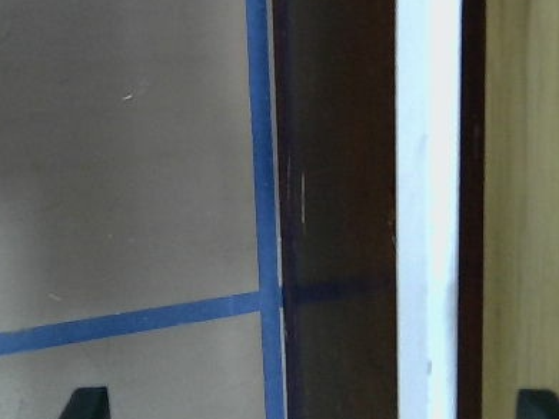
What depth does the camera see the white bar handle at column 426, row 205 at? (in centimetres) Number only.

14.1

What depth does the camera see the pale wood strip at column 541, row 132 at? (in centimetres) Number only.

14.7

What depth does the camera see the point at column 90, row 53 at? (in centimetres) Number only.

26.9

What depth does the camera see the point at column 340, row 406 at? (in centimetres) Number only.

27.3

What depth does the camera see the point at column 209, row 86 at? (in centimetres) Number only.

28.9

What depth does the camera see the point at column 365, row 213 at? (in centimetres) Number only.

23.4

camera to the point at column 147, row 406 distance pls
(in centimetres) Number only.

30.8

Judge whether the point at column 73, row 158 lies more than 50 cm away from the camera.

no

